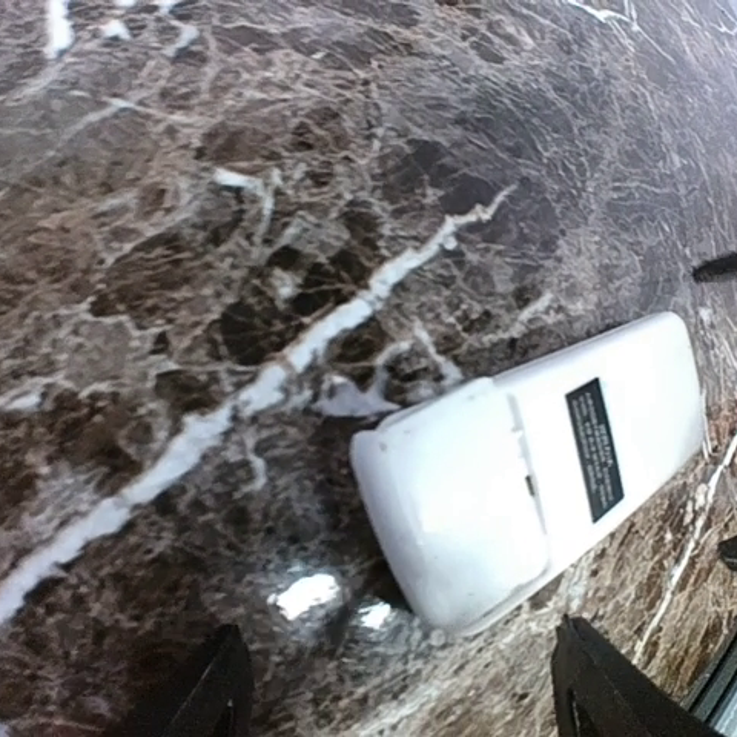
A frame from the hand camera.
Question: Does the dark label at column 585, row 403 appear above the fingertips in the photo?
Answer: yes

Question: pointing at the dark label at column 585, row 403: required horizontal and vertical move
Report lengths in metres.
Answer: 0.049 meters right, 0.025 meters up

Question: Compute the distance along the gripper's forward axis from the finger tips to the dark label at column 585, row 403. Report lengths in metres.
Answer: 0.055 meters

